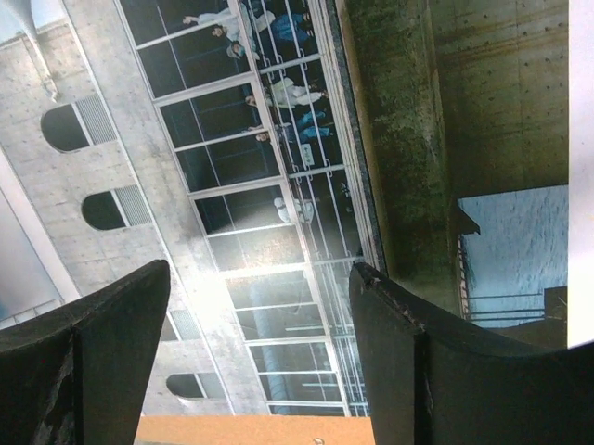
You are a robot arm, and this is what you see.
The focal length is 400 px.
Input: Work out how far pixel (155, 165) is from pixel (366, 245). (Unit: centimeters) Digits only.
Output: 8.2
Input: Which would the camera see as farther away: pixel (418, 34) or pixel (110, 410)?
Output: pixel (418, 34)
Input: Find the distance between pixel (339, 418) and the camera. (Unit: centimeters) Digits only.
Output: 18.8
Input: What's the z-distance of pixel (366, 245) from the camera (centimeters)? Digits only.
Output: 14.6
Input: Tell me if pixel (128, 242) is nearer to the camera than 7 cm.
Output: no
